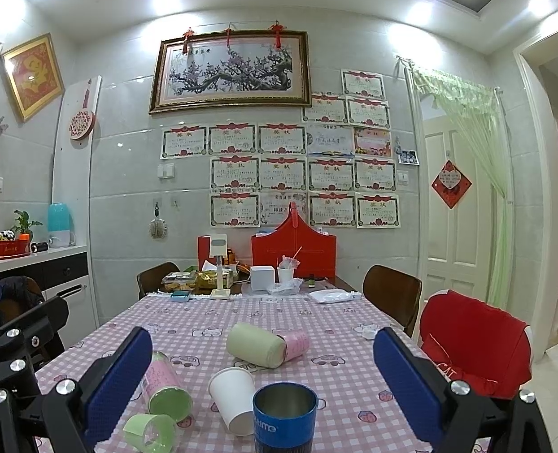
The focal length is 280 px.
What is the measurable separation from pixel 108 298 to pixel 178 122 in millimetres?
1183

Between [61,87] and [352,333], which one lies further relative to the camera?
[61,87]

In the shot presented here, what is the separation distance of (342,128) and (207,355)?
55.40 inches

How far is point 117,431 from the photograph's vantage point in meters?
0.256

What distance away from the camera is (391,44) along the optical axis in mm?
1527

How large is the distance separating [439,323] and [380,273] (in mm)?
470

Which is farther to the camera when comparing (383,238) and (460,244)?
(460,244)

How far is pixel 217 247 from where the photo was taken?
3.269 feet

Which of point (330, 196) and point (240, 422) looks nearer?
point (240, 422)

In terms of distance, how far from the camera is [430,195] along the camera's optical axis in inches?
89.27

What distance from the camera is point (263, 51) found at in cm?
148.1

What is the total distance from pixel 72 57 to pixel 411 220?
2.685 metres

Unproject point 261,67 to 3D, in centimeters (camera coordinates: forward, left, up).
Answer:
(148.4, 9.2, 96.7)

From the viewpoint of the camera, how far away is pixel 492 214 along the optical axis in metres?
1.731

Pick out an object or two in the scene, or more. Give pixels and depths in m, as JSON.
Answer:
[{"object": "pale cup", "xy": [255, 351], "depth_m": 0.477}, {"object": "blue cup", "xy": [284, 431], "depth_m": 0.204}, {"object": "table", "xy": [353, 352], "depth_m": 0.548}, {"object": "small green cup", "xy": [150, 434], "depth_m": 0.229}, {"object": "pink cup", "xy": [163, 386], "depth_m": 0.304}, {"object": "white cup", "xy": [234, 399], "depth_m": 0.308}]

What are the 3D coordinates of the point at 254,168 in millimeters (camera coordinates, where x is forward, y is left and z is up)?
(1506, 134, 323)

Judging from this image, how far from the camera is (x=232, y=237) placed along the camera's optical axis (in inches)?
59.30

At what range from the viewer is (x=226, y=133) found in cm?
149.6
